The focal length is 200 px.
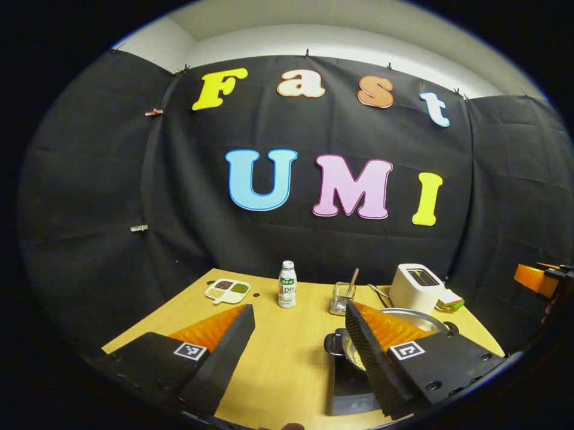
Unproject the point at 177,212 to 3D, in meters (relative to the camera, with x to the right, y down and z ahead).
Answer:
(-0.575, -0.014, 0.885)

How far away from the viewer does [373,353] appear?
66mm

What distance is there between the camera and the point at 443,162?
2.282 ft

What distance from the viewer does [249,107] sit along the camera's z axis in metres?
0.80

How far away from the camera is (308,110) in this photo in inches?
30.35

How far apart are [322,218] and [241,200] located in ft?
1.24

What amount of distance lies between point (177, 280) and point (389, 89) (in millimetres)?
1658

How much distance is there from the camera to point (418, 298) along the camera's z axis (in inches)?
16.74

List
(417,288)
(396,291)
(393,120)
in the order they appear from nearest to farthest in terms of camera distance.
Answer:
(417,288)
(396,291)
(393,120)

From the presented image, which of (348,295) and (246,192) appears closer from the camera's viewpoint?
(348,295)

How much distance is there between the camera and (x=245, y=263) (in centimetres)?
88.6

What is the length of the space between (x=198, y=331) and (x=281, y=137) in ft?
2.84

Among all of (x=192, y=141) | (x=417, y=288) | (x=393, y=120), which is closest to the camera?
(x=417, y=288)

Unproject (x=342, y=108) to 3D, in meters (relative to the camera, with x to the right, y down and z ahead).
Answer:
(0.256, -0.576, 0.747)

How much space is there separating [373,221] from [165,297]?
1.23 m

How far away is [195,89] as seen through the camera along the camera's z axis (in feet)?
2.73

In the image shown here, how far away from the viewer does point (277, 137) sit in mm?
807

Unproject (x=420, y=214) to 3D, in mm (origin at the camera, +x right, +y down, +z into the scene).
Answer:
(647, -4, 766)

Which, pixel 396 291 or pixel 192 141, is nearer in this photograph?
pixel 396 291

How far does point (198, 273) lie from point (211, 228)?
0.998 feet

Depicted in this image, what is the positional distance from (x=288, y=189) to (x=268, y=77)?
725mm

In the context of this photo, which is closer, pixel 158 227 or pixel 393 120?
pixel 393 120

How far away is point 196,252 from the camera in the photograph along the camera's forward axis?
89.9 cm
